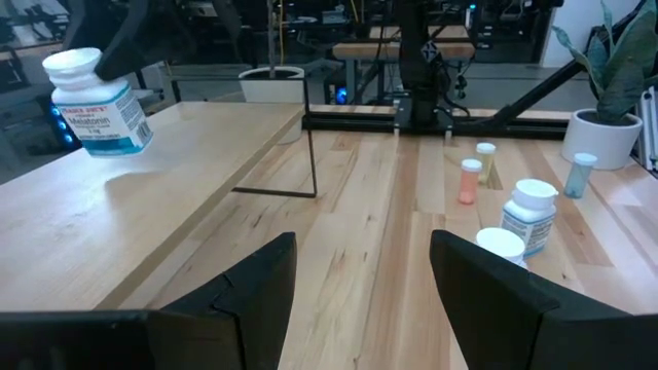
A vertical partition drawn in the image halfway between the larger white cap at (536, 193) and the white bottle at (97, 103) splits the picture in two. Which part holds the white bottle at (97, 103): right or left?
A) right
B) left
B
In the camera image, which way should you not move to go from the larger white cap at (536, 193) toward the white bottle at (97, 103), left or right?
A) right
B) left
A
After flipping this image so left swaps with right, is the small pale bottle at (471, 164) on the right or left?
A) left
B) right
A
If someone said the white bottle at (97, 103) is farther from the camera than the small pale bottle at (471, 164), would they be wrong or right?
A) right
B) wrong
B
